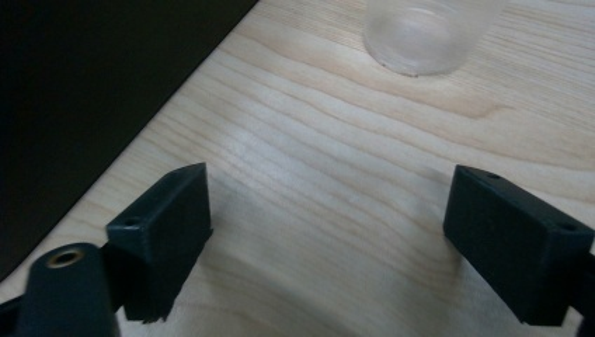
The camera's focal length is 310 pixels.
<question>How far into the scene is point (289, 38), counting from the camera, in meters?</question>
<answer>0.144 meters</answer>
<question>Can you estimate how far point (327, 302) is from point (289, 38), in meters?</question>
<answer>0.115 meters</answer>
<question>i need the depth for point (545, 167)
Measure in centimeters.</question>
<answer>11.1 centimeters</answer>
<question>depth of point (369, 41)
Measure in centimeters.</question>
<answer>14.0 centimeters</answer>
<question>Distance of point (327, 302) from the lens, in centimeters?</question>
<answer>9.0 centimeters</answer>
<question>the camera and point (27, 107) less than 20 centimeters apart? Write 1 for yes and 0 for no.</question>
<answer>1</answer>
